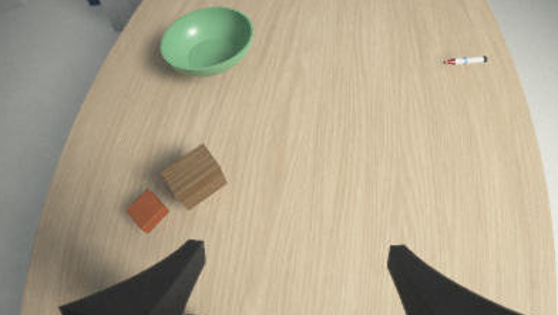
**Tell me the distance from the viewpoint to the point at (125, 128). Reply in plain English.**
The depth of the point at (125, 128) is 34.5 centimeters.

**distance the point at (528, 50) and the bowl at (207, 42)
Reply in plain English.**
The real-world distance between the point at (528, 50) and the bowl at (207, 42) is approximately 182.1 centimeters.

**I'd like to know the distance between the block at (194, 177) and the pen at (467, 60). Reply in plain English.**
In the real scene, the block at (194, 177) and the pen at (467, 60) are separated by 39.7 centimeters, point to point.

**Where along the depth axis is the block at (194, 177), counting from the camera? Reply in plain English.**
Measured from the camera, the block at (194, 177) is 26.9 centimeters away.

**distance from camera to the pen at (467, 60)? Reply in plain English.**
The distance between the lens and the pen at (467, 60) is 38.3 centimeters.

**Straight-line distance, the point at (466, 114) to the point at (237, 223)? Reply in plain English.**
The distance from the point at (466, 114) to the point at (237, 223) is 31.0 centimeters.

